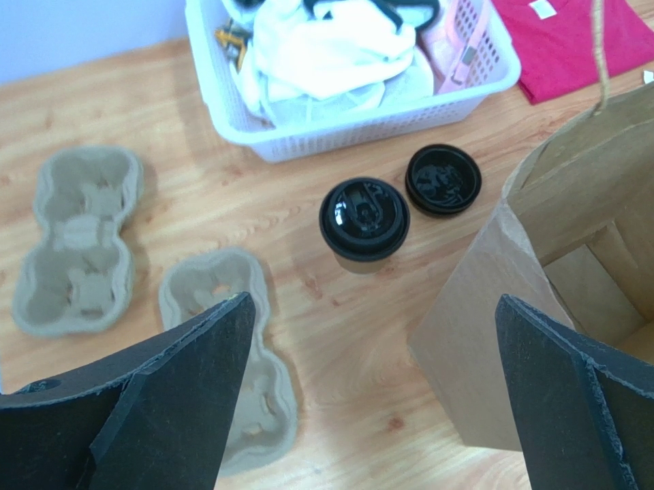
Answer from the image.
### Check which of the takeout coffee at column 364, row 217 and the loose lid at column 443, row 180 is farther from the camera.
loose lid

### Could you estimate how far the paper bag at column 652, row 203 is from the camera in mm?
387

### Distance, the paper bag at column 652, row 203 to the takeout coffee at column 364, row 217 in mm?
275

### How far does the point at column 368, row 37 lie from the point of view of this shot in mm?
521

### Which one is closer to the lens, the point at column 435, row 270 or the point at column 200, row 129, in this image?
point at column 435, row 270

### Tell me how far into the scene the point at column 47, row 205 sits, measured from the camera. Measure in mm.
503

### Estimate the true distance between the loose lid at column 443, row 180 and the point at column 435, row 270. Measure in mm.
111

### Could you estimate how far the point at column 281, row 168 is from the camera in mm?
565

